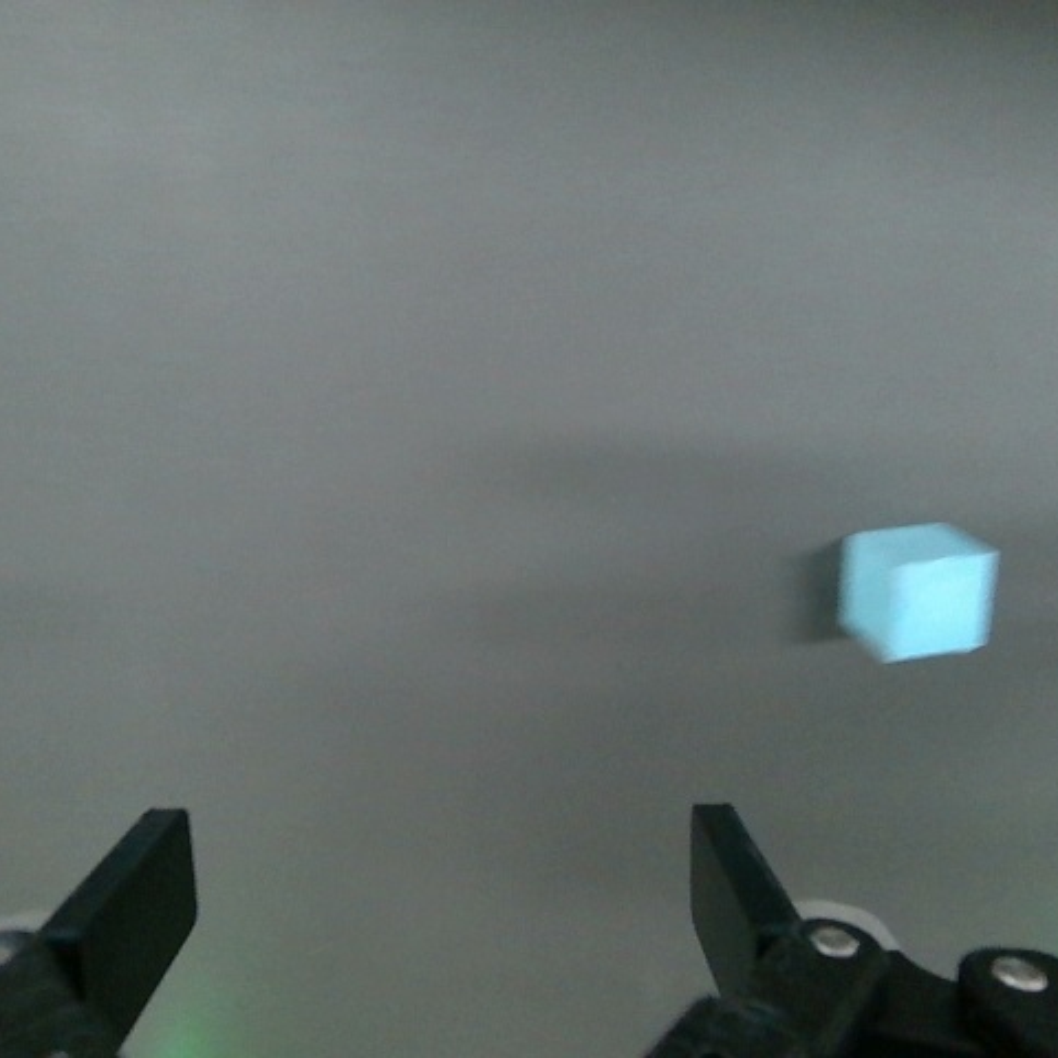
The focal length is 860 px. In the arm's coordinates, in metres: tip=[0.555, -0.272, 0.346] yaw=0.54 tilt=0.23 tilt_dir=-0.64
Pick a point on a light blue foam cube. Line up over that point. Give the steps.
Light blue foam cube: pixel (915, 583)
Going straight down, the gripper lands at: (425, 468)
Offset right in the image ~ 0.274 m
Offset up in the image ~ -0.063 m
Image right, in the arm's axes = (cos(yaw), sin(yaw)) = (cos(0.54), sin(0.54)) = (0.858, 0.514)
Image up, in the arm's axes = (-sin(yaw), cos(yaw)) = (-0.514, 0.858)
Move = offset right * image right + offset up * image up = 0.274 * (0.858, 0.514) + (-0.063) * (-0.514, 0.858) = (0.267, 0.087) m
Goal = tip + move = (0.555, -0.272) + (0.267, 0.087) = (0.822, -0.185) m
Length of the move = sqrt(0.267**2 + 0.087**2) = 0.281 m
Lined up to begin with (within 0.02 m)? 0.281 >= 0.02, so no
